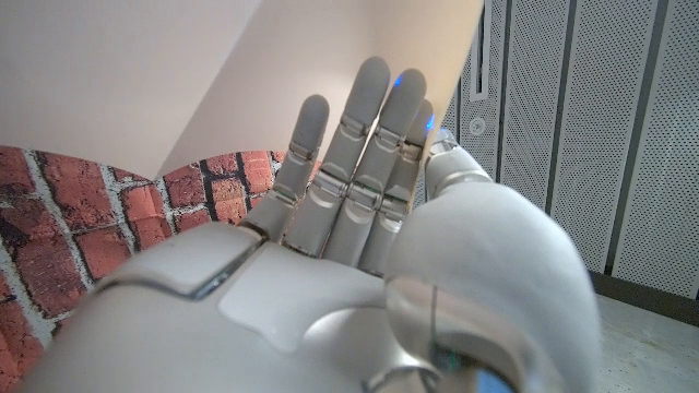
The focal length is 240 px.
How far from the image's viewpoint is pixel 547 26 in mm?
863

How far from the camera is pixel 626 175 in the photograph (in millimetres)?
793

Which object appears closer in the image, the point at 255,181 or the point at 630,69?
the point at 255,181

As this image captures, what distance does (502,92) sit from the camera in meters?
1.015

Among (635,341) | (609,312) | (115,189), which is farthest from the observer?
(609,312)

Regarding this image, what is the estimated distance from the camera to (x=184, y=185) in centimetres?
46.2

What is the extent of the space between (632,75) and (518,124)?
1.039ft

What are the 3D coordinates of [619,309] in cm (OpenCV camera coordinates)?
(91.4, 33.3, 83.7)

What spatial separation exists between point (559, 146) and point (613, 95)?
0.190m

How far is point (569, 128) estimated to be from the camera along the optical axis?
877 millimetres

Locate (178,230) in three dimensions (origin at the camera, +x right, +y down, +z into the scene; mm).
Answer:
(-345, 47, 477)

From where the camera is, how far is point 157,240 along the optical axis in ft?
1.529

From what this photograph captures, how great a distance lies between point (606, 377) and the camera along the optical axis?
0.642m

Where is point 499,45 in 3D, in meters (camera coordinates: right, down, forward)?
(0.592, -0.601, 0.989)

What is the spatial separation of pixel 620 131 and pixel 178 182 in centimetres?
124.7

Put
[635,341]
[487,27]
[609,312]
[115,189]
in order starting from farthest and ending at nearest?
[487,27] > [609,312] > [635,341] > [115,189]

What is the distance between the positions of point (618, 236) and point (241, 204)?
1.202 meters

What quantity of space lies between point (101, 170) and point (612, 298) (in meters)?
1.480

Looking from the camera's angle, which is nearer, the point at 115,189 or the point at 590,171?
the point at 115,189

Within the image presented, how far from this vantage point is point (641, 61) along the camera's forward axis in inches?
28.37

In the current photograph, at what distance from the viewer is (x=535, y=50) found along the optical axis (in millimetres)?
904

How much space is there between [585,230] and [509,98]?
1.802ft

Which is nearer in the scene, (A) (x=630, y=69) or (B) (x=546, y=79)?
(A) (x=630, y=69)
